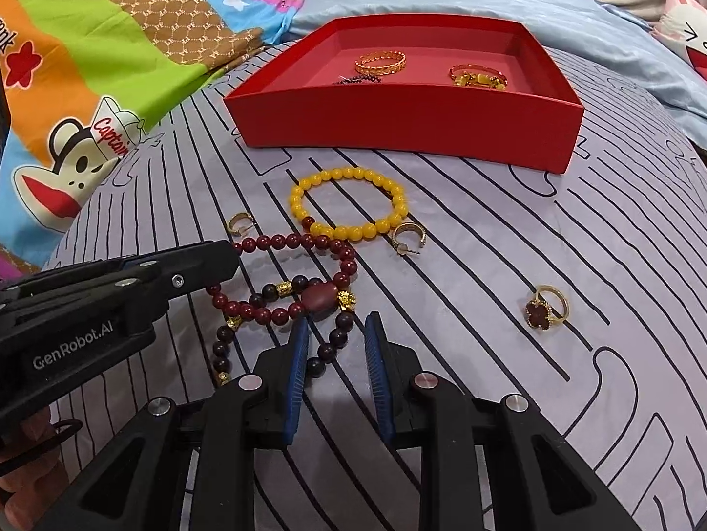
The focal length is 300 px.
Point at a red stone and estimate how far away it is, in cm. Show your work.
Pixel: (318, 297)
Edges: (302, 302), (337, 292)
Apparent span = sqrt((337 - 302)^2 + (302 - 292)^2) = 36 px
Real span: about 1.6 cm
Depth = focal length * real span / apparent span = 300 * 1.6 / 36 = 13.3 cm
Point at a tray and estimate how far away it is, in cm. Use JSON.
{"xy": [291, 103], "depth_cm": 18.0}
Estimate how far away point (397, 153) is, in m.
0.188
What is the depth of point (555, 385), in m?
0.090
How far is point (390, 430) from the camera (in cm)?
6.5
